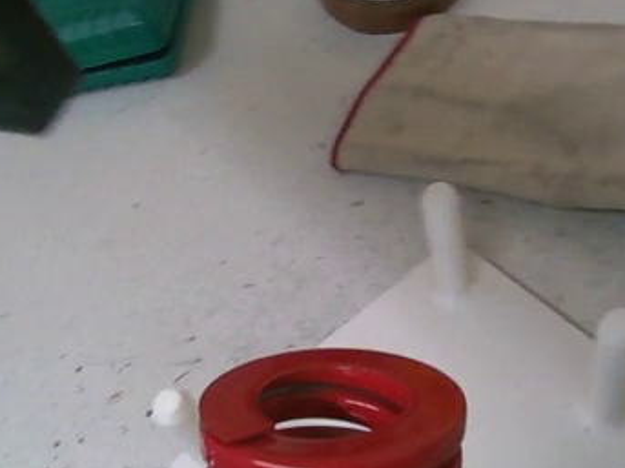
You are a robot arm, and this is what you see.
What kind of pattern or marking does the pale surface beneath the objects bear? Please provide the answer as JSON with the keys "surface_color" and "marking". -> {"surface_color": "off-white", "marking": "scattered dark specks"}
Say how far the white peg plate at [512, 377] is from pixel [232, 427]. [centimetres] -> 22.0
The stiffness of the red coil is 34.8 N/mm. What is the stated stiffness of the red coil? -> 34.8 N/mm
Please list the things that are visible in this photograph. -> A red coil, a white board with pegs, a beige cloth, a green plastic object, part of a brown round object and a dark blurred object are visible on a light surface.
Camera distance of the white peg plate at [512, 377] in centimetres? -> 28.0
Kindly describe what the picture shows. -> The picture shows a glossy red coil in front of a white pegged board on a speckled pale surface, with a folded beige cloth and a green object further back.
